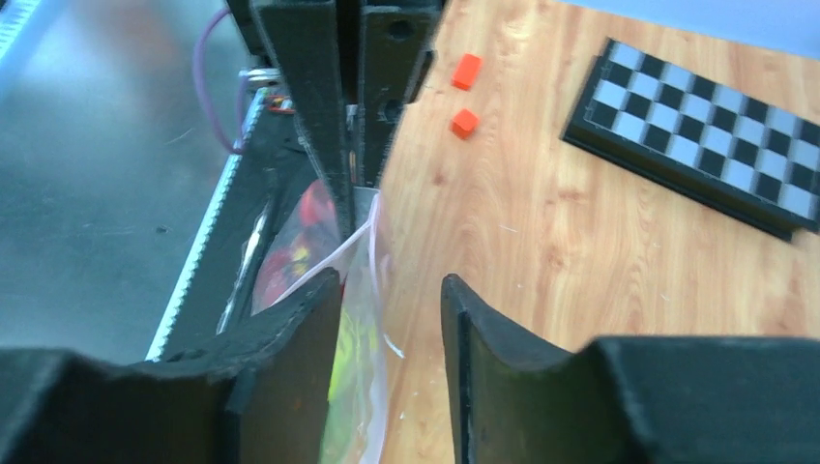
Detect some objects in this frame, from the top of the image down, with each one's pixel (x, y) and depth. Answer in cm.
1. small orange block: [467, 70]; 56.8 cm
2. small orange block: [465, 122]; 52.5 cm
3. black checkered board: [756, 148]; 51.7 cm

